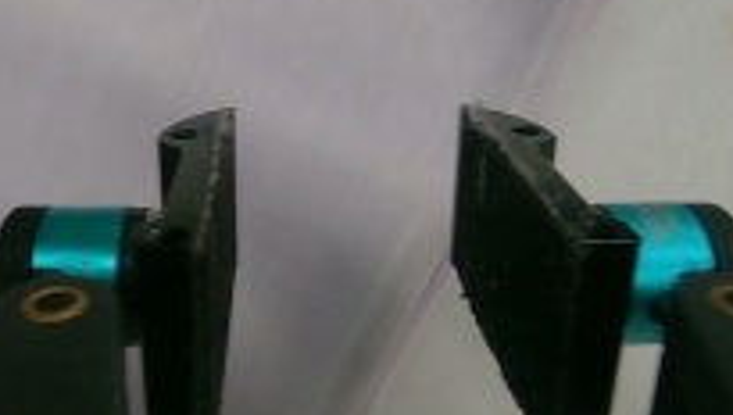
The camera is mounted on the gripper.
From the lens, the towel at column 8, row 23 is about 0.184 m away.
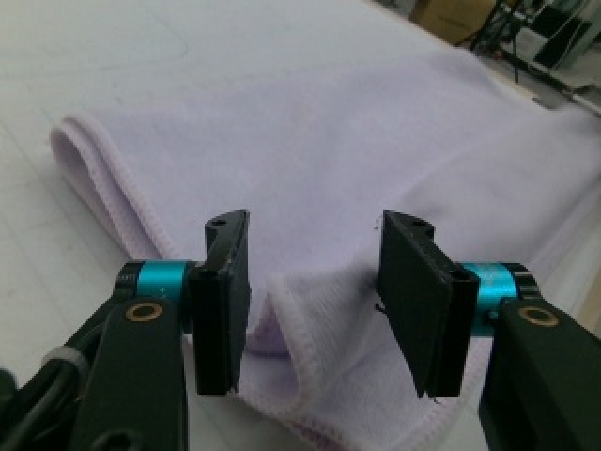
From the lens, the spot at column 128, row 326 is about 0.064 m away.
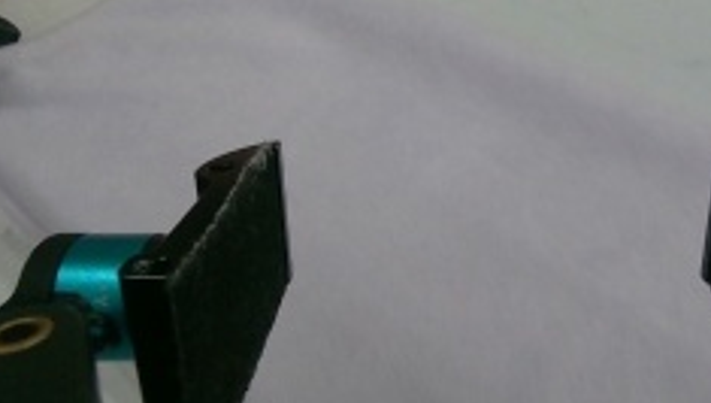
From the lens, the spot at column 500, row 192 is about 0.237 m away.
